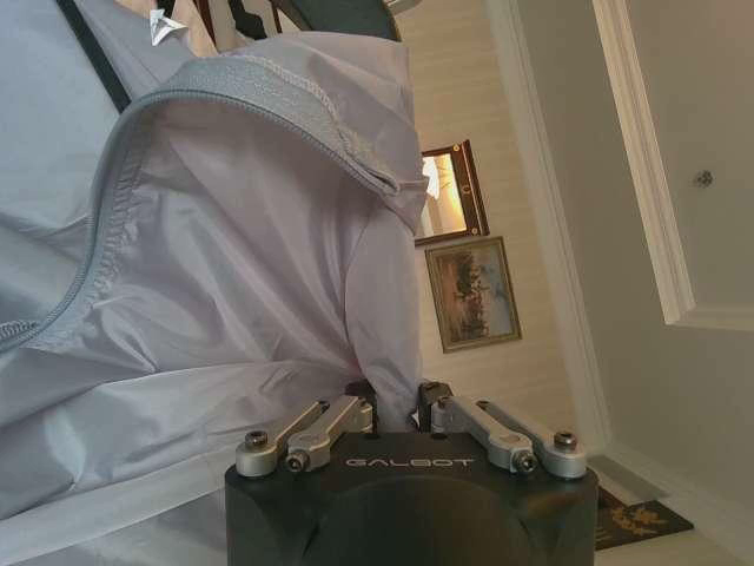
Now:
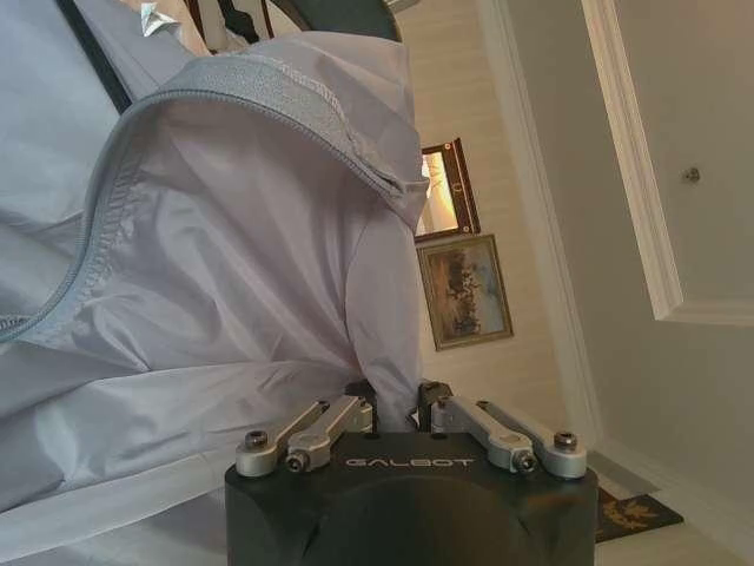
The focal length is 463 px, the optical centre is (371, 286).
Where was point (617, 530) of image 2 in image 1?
[626, 535]
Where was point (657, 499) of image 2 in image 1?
[667, 505]
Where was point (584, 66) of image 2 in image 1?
[595, 67]
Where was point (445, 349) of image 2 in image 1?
[453, 351]
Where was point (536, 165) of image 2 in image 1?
[546, 167]
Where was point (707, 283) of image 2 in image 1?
[719, 287]
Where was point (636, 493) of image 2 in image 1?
[645, 499]
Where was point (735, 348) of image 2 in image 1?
[748, 353]
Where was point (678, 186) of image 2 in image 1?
[689, 189]
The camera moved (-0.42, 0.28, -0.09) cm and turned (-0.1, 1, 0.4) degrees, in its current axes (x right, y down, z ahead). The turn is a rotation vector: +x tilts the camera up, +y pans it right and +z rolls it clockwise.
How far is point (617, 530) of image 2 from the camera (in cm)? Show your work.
Same point in image 1: (626, 535)
Lens distortion: small
With the camera's turn undone = (626, 535) rotated by (0.1, -1, -0.4) degrees = (617, 530)
Parallax in x = 617 - 617 = 0 px, too small to triangulate
Estimated depth ≈ 240.2 cm
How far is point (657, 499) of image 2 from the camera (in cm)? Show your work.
Same point in image 1: (667, 505)
Lens distortion: small
With the camera's turn undone = (667, 505) rotated by (0.1, -1, -0.4) degrees = (657, 500)
Parallax in y = 500 - 499 = 1 px, too small to triangulate
Estimated depth ≈ 259.9 cm
